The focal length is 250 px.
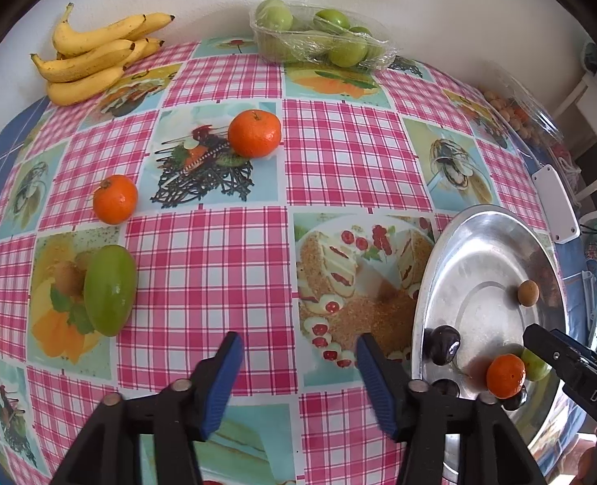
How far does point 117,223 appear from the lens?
0.150m

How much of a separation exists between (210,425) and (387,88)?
345 millimetres

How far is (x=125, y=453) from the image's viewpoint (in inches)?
1.52

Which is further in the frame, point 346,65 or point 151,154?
point 346,65

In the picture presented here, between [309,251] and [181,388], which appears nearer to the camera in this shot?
[181,388]

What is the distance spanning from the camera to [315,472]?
0.360 feet

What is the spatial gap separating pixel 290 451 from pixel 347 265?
0.130 meters

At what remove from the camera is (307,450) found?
117 millimetres

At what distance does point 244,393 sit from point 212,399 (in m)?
0.071

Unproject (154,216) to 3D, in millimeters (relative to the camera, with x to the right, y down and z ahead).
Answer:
(-106, -22, 163)

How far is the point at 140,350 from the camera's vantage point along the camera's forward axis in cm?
12.8

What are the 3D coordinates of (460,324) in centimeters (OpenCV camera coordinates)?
(12.8, 6.1, 15.9)

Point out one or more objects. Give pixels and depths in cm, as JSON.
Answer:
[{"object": "green mango", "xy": [110, 291], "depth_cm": 11.3}]

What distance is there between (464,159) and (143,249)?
32.4 centimetres

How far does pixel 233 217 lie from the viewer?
168mm

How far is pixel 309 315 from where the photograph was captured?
151 millimetres

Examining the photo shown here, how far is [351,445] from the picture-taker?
120mm

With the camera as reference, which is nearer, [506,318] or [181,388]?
[181,388]
